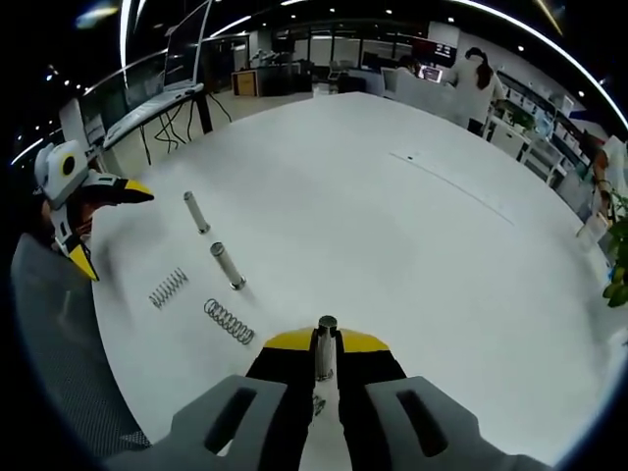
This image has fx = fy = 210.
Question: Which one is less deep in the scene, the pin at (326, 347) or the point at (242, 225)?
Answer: the pin at (326, 347)

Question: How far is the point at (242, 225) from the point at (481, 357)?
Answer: 0.312 m

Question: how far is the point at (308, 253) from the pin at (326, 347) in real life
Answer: 0.116 m

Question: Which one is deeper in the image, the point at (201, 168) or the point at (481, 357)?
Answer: the point at (201, 168)

